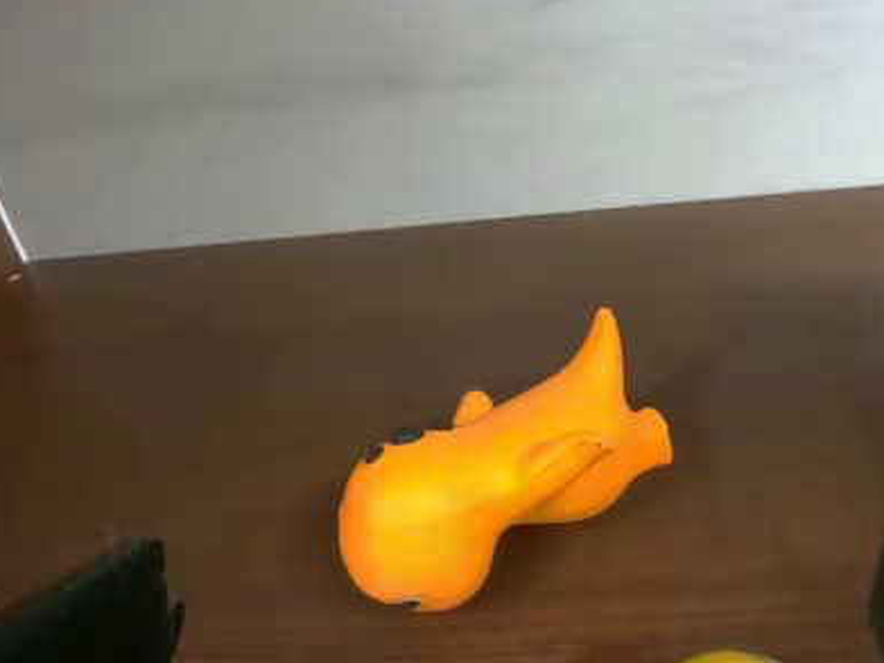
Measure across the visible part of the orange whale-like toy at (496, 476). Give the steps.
Actual span ≈ 12.9 cm
Endpoints: (345, 567), (625, 400)
Span in the image = √((625 − 345)² + (567 − 400)²) = 326 px
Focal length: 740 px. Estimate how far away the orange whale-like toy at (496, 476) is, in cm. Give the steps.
Distance = focal length × actual span ÷ span in the image = 740 × 12.9 ÷ 326 = 29.3 cm
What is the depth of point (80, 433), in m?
0.437
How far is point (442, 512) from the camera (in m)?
0.269
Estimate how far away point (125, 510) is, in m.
0.371
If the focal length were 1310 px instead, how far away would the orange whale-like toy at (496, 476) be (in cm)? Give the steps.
Distance = focal length × actual span ÷ span in the image = 1310 × 12.9 ÷ 326 = 51.8 cm
